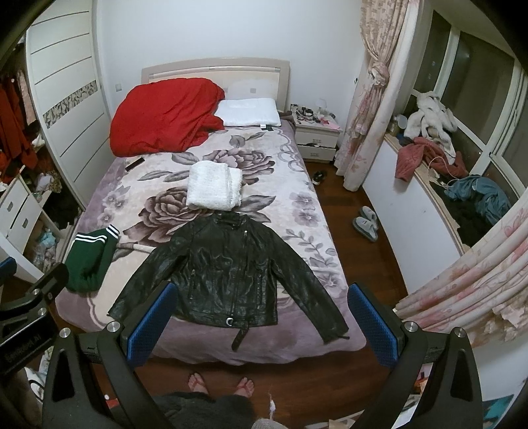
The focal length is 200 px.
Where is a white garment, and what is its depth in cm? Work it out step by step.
Location: (215, 185)
Edge pixels: (188, 182), (240, 188)
Size in the image = √((240 - 188)² + (188 - 182)²) = 52 px
True size ≈ 26.6 cm
Distance = focal length × true size / size in the image = 200 × 26.6 / 52 = 102.3 cm
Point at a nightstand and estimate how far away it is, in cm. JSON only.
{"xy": [316, 139], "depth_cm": 185.3}
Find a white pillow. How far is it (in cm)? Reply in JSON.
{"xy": [248, 112], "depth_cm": 155.0}
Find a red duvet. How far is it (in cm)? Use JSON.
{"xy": [169, 115], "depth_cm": 123.6}
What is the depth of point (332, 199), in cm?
177.8
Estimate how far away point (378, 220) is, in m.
1.612
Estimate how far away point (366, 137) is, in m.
1.466
